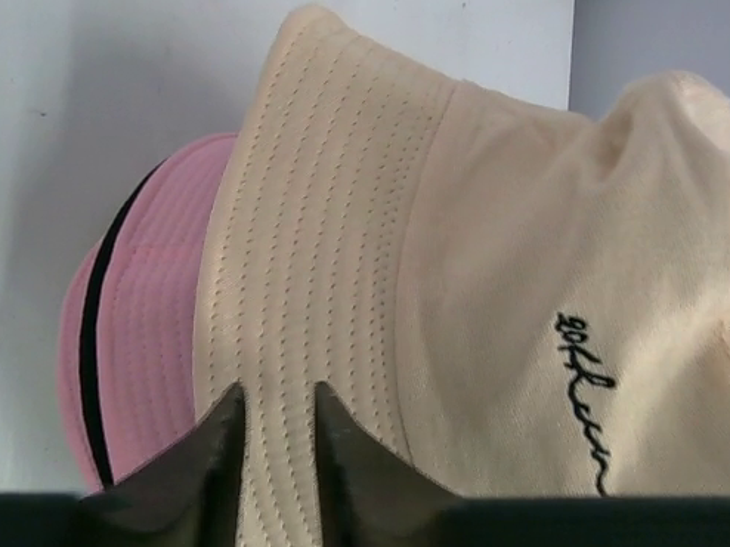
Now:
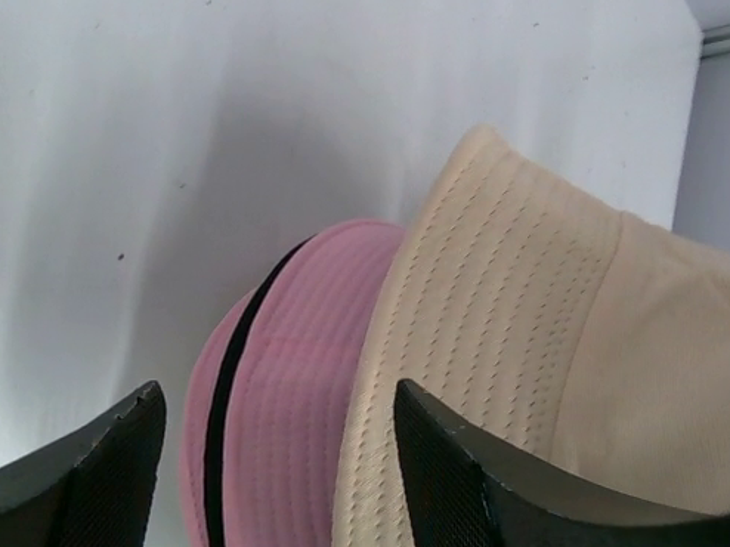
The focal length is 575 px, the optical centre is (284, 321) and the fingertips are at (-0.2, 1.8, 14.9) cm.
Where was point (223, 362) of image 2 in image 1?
[91, 276]
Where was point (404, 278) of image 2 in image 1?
[247, 157]
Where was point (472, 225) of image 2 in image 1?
[308, 97]
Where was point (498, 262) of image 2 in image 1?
[337, 130]
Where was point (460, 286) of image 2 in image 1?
[302, 158]
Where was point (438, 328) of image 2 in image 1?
[283, 201]
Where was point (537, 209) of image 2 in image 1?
[368, 74]
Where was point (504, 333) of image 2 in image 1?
[347, 197]
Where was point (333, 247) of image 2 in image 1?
[198, 158]
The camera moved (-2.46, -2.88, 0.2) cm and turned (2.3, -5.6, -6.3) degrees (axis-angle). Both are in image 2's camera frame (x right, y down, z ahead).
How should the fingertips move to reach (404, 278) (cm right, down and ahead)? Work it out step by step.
Same point in image 1: (247, 157)
Lens distortion: small
Without the rotation = (247, 157) rotated by (-2.3, 5.6, 6.3) degrees = (320, 182)
Shift in y = 182 − 278 = -96 px
Pixels from centre = 182 − 321 = -139 px
Depth = (focal length × move down − pixels from centre × move ahead) / shift = (575 × (-2.88) − (-139) × 0.2) / (-96) = (-1656 − (-27.8)) / (-96) = -1628.2 / (-96) = 17.0 cm
Right of the camera = (x − centre x) × depth / focal length = (404 − 284) × 17.0 / 575 = 3.5 cm
Down from the camera = (y − centre y) × depth / focal length = (278 − 321) × 17.0 / 575 = -1.3 cm
From the fingertips = (right, down, depth) − fingertips = (3.5, -1.3, 17.0) − (-0.2, 1.8, 14.9) = (3.7, -3.1, 2.1) cm
Would closing now pinch that exact spot? no
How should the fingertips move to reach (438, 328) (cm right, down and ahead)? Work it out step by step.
Same point in image 1: (283, 201)
Lens distortion: small
Without the rotation = (283, 201) rotated by (-2.3, 5.6, 6.3) degrees = (351, 228)
Shift in y = 228 − 328 = -100 px
Pixels from centre = 228 − 321 = -93 px
Depth = (focal length × move down − pixels from centre × move ahead) / shift = (575 × (-2.88) − (-93) × 0.2) / (-100) = (-1656 − (-18.6)) / (-100) = -1637.4 / (-100) = 16.4 cm
Right of the camera = (x − centre x) × depth / focal length = (438 − 284) × 16.4 / 575 = 4.4 cm
Down from the camera = (y − centre y) × depth / focal length = (328 − 321) × 16.4 / 575 = 0.2 cm
From the fingertips = (right, down, depth) − fingertips = (4.4, 0.2, 16.4) − (-0.2, 1.8, 14.9) = (4.6, -1.6, 1.5) cm
Would closing now pinch that exact spot? no
